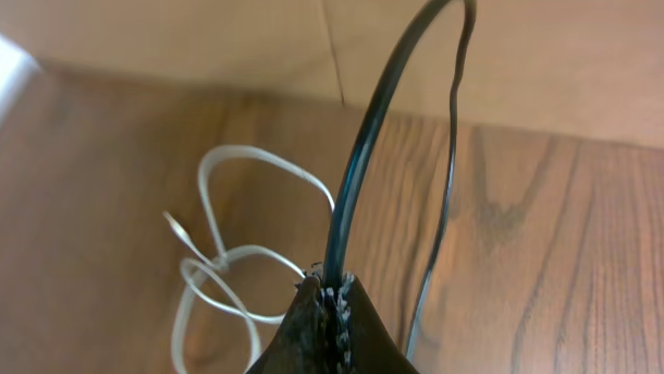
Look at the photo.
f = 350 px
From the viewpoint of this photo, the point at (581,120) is 28 centimeters away.
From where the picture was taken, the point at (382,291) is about 28 centimeters away.
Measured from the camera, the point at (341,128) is 33 centimeters away.
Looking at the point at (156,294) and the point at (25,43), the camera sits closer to the point at (156,294).
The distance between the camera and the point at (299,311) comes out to 7 centimeters.
